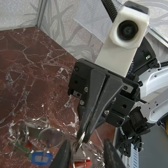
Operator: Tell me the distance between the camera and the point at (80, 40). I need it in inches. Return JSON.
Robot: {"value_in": 29.3}
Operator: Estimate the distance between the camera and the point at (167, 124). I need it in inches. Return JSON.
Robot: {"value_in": 27.2}
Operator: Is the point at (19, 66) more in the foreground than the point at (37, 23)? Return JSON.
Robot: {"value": true}
